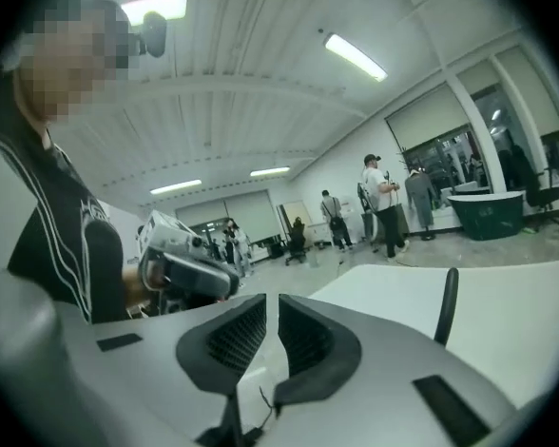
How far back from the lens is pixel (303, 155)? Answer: Around 353 cm.
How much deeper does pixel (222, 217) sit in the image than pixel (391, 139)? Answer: My estimate is 221 cm.
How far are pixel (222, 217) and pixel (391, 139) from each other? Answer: About 471 cm apart.
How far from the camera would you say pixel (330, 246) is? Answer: Maybe 384 cm.
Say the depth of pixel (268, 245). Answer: I'd say 462 cm.
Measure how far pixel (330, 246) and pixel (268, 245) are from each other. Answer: The distance is about 194 cm.
